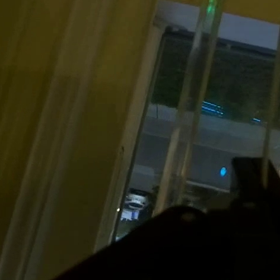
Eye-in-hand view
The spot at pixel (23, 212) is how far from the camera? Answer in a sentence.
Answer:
The distance from the camera to the spot at pixel (23, 212) is 6.8 inches.
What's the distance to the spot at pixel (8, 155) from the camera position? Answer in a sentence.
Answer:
The range from the camera to the spot at pixel (8, 155) is 6.6 inches.
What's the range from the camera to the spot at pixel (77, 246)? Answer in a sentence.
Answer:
The spot at pixel (77, 246) is at a depth of 7.6 inches.
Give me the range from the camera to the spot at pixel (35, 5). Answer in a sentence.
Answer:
Along the camera's viewing axis, the spot at pixel (35, 5) is 6.8 inches out.
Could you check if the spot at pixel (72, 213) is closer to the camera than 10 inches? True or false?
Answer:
True
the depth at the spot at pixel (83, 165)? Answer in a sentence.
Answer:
The image puts the spot at pixel (83, 165) at a depth of 7.5 inches.
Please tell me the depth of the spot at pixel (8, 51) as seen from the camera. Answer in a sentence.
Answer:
From the lens, the spot at pixel (8, 51) is about 6.7 inches away.
